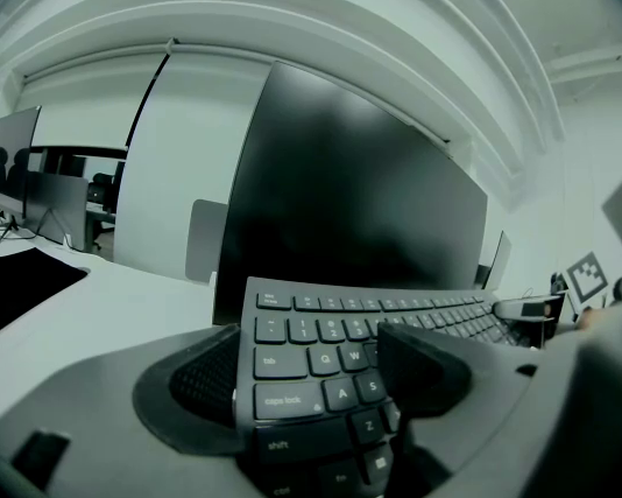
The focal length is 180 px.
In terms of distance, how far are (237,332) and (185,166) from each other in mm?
837

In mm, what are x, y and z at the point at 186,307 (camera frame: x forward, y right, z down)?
(365, -296, 143)

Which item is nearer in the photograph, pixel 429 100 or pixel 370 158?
pixel 370 158

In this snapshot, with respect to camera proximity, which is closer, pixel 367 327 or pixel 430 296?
pixel 367 327

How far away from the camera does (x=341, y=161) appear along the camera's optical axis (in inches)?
7.26

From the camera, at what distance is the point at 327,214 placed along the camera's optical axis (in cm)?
19.0

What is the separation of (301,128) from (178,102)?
2.903 feet

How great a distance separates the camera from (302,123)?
16.3 centimetres

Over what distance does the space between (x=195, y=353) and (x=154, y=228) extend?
0.884m

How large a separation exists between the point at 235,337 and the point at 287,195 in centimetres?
13.7

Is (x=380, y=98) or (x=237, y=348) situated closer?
(x=237, y=348)

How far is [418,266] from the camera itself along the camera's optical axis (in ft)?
0.832

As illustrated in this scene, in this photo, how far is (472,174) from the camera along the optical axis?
0.799m

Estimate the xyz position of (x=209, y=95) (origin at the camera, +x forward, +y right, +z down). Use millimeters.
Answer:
(568, -469, -690)

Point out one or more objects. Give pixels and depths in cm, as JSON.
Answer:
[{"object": "keyboard", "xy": [316, 342], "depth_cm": 9.0}]

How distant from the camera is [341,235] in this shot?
7.85 inches

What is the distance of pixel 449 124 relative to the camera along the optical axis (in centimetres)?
75.9

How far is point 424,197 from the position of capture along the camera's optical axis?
0.236 meters
